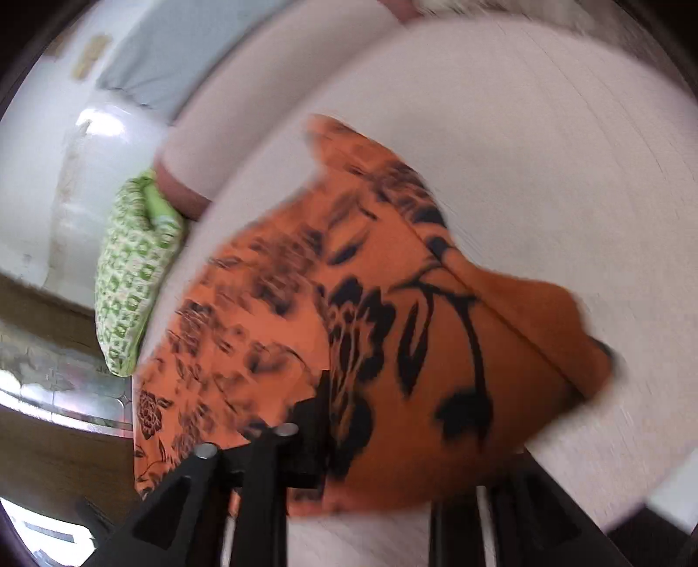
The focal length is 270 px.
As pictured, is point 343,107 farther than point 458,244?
Yes

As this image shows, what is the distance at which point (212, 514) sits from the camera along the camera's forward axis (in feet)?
0.150

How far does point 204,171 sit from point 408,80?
0.509 metres

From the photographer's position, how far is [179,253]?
0.559 metres

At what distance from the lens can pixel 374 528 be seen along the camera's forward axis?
110 millimetres

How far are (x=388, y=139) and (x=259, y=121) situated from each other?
0.425m

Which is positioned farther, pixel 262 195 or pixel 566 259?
pixel 262 195

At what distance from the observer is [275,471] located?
2.28 inches

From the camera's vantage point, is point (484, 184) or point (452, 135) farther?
point (452, 135)

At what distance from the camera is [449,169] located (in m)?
0.164

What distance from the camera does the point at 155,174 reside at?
1.798 ft

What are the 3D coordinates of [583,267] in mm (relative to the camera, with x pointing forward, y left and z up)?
(94, -112, 19)

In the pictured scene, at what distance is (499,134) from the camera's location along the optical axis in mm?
144

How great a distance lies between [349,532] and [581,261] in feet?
0.638

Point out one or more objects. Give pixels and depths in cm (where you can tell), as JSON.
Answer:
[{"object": "cushion", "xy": [131, 279], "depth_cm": 49.3}, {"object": "orange cloth", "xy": [414, 349]}]

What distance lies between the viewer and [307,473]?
0.063m

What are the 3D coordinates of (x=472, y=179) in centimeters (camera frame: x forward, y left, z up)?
(14.9, -7.8, 8.3)
